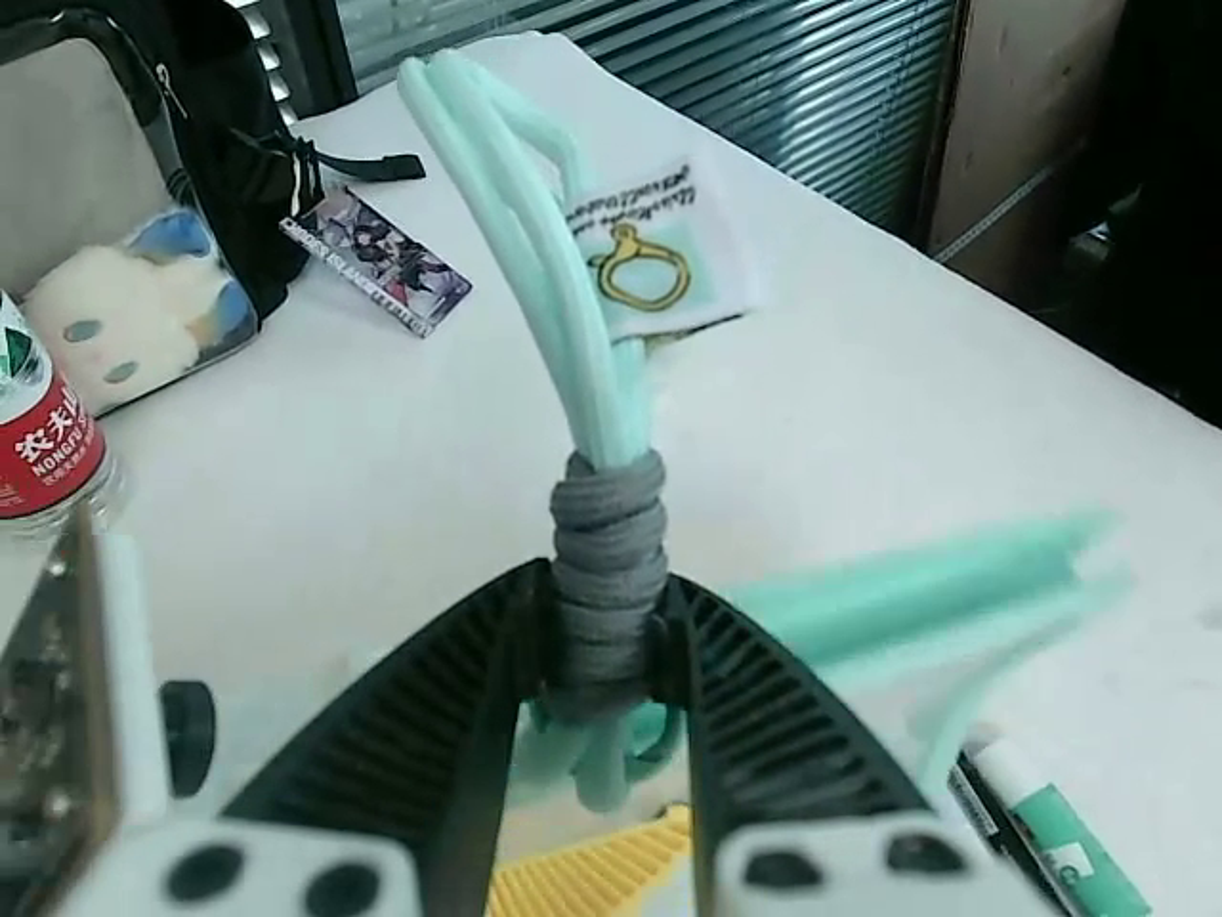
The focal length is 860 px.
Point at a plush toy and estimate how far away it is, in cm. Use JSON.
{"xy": [128, 316], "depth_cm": 41.2}
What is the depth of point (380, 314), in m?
0.479
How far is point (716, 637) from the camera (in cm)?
11.8
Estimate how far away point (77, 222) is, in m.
0.387
